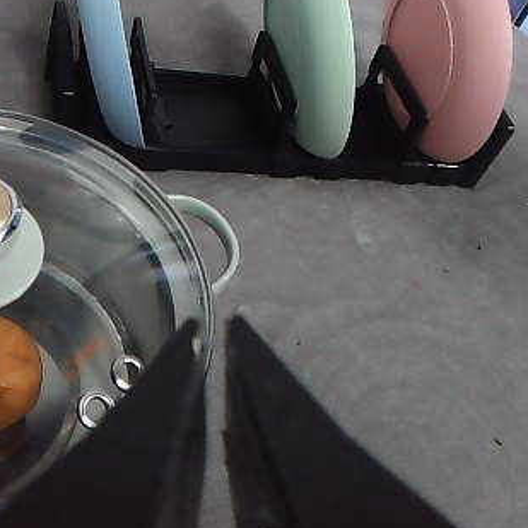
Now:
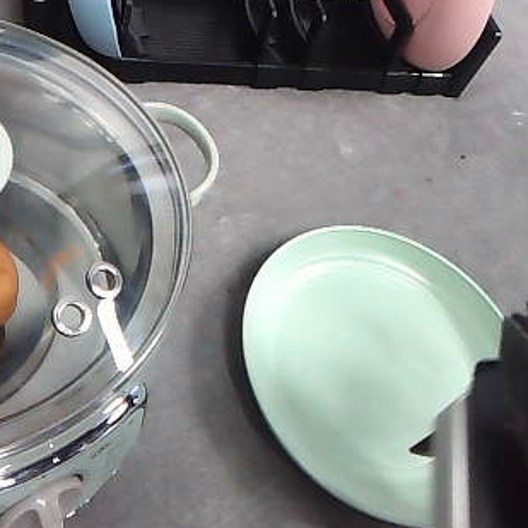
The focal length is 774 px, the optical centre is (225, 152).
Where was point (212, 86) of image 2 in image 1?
[232, 174]
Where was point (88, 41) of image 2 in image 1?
[114, 133]
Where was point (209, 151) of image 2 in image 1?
[229, 240]
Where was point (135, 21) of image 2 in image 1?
[159, 111]
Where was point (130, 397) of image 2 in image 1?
hidden
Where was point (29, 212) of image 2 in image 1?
[55, 301]
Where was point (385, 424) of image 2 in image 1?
hidden
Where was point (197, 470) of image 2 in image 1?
out of view
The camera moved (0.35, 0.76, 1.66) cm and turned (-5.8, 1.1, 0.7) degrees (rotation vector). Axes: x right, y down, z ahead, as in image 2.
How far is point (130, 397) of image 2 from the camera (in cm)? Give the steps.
In image 1: hidden, so can't triangulate
Depth by eye: about 33.7 cm
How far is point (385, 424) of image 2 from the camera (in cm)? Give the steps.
In image 1: hidden, so can't triangulate
Depth by eye: about 49.1 cm
